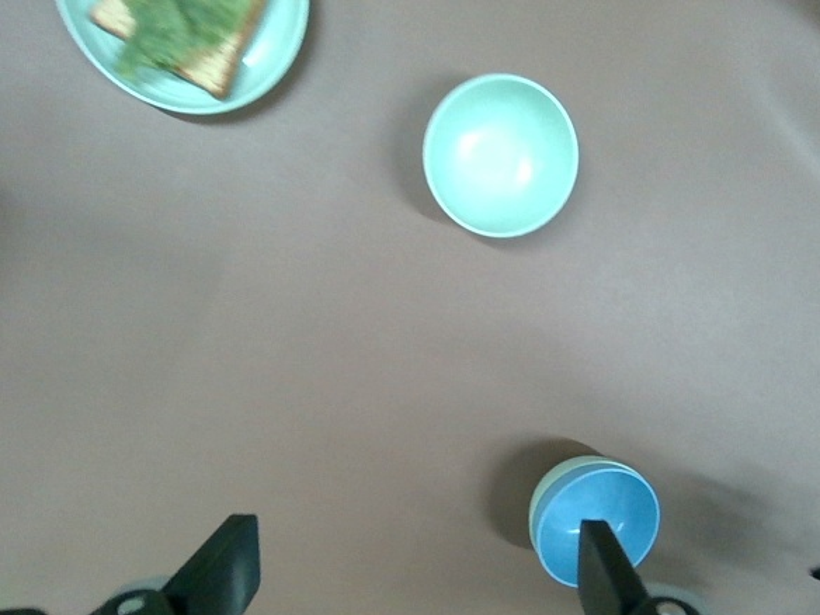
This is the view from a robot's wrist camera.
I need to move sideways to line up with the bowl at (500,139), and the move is 5.3 cm right.
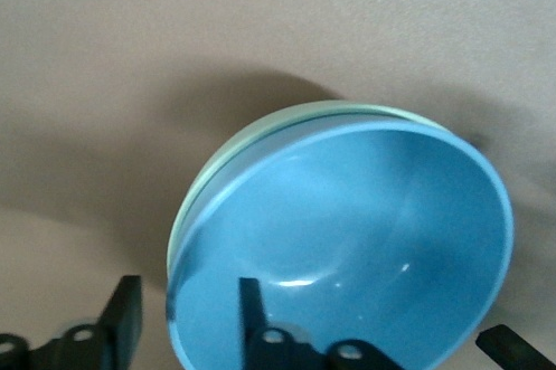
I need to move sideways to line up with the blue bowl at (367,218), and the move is 8.4 cm right.
